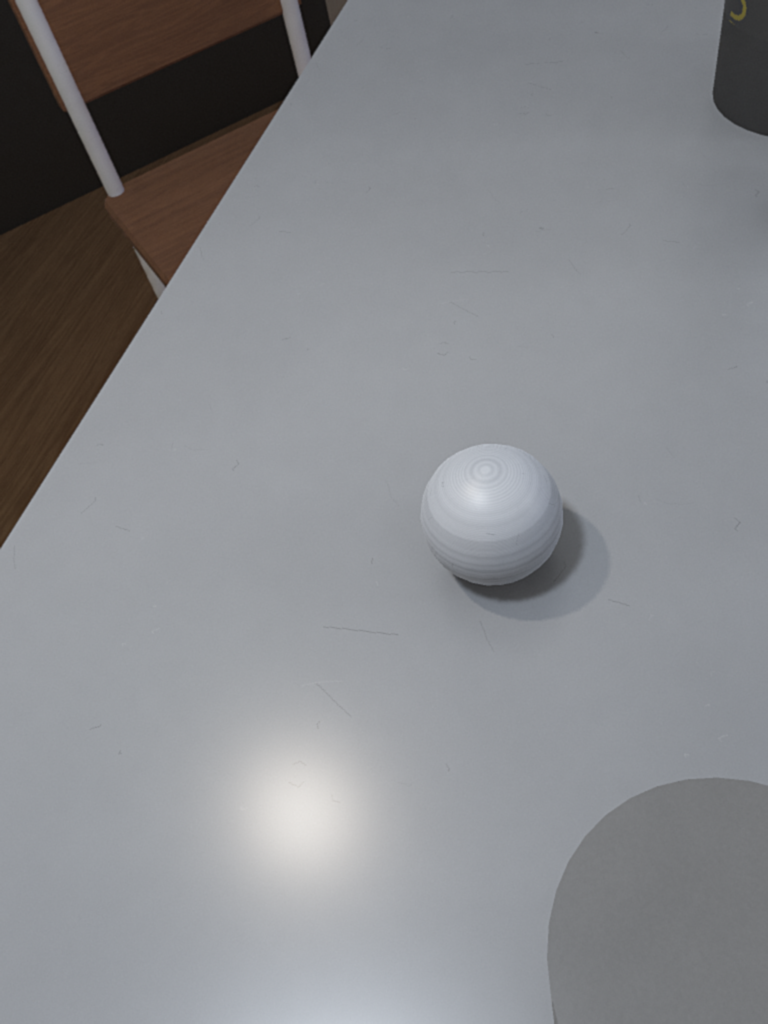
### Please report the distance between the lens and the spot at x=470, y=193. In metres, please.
0.40 m

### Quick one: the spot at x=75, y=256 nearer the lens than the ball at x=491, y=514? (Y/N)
N

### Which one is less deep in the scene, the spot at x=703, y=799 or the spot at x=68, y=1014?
The spot at x=703, y=799

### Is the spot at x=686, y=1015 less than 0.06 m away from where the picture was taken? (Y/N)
N

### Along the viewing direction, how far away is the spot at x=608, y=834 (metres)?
0.14 m

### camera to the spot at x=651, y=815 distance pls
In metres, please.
0.14 m

